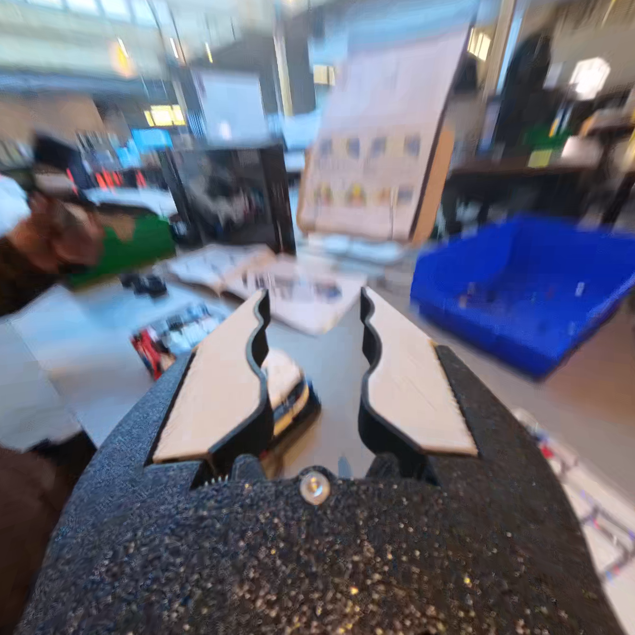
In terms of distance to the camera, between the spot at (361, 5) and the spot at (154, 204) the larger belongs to the spot at (361, 5).
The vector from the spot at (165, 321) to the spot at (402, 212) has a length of 0.50 m.
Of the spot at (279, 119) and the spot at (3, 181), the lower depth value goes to the spot at (3, 181).
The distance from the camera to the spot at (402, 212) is 0.56 m.
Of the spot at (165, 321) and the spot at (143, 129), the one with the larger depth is the spot at (143, 129).
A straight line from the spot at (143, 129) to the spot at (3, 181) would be 4.35 m long.
